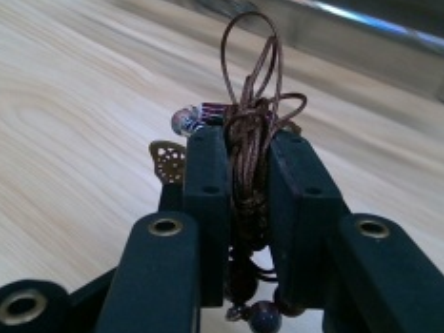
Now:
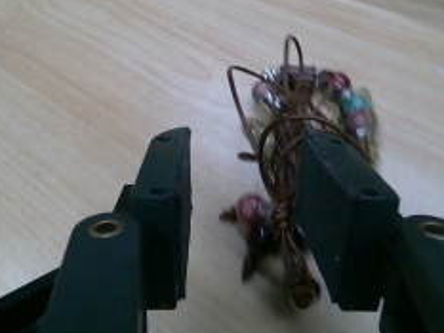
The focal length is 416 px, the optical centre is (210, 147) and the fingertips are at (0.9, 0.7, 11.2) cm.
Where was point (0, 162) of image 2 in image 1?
out of view
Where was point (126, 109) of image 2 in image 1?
[81, 231]
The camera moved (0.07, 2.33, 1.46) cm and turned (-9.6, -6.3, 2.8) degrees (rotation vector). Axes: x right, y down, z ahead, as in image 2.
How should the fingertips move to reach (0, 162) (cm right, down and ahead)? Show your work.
In image 1: out of view, so can't triangulate
Estimated depth ~ 15.9 cm
Right of the camera = (x - centre x) * depth / focal length = (0 - 210) * 15.9 / 416 = -8.0 cm
Down from the camera = (y - centre y) * depth / focal length = (162 - 147) * 15.9 / 416 = 0.6 cm
Offset = (right, down, depth) - fingertips = (-8.0, 0.6, 15.9) - (0.9, 0.7, 11.2) = (-8.9, -0.1, 4.7) cm
Between the fingers? no
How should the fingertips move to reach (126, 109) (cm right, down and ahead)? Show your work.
In image 1: (81, 231)
Lens distortion: small
With the camera's turn undone = (81, 231) rotated by (9.6, 6.3, -2.8) degrees = (134, 164)
Disparity in y = 164 - 109 = 55 px
Pixels from centre = 164 - 147 = 17 px
Depth = (focal length * move down - pixels from centre * move ahead) / disparity = (416 * 2.33 - 17 * 1.46) / 55 = (969.28 - 24.82) / 55 = 944.46 / 55 = 17.2 cm
Right of the camera = (x - centre x) * depth / focal length = (126 - 210) * 17.2 / 416 = -3.5 cm
Down from the camera = (y - centre y) * depth / focal length = (109 - 147) * 17.2 / 416 = -1.6 cm
Offset = (right, down, depth) - fingertips = (-3.5, -1.6, 17.2) - (0.9, 0.7, 11.2) = (-4.4, -2.3, 6.0) cm
Between the fingers? no
